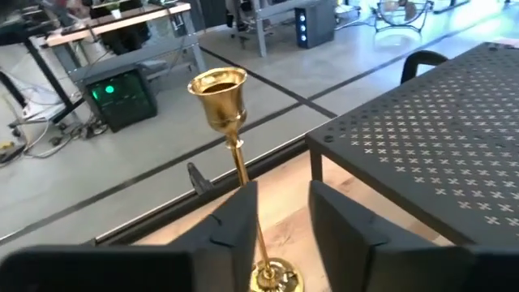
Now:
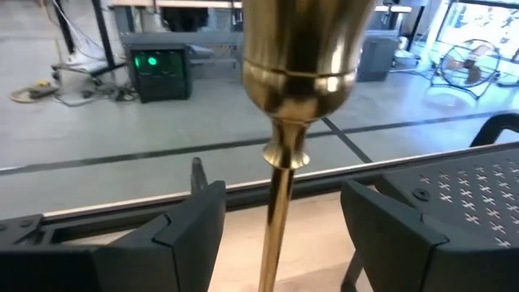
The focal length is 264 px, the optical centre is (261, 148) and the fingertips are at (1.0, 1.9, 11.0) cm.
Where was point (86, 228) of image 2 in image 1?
[124, 239]
